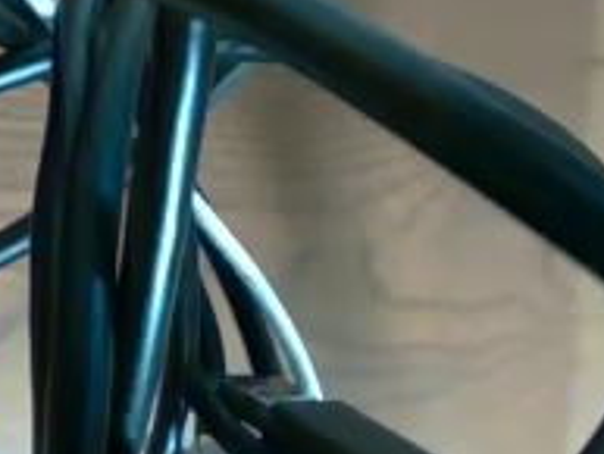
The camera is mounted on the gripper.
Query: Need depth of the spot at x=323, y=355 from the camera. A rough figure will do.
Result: 49cm
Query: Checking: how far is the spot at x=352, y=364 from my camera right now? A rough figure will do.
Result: 52cm
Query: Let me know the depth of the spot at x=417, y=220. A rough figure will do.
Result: 58cm
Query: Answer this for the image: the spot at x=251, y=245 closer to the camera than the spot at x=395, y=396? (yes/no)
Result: yes
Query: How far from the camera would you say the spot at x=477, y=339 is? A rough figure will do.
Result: 68cm
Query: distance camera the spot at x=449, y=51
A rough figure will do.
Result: 59cm
